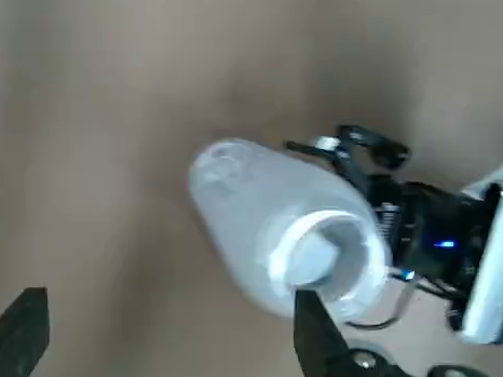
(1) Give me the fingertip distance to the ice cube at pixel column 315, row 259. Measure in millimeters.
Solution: 159 millimeters
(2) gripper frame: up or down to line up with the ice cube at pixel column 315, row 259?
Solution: down
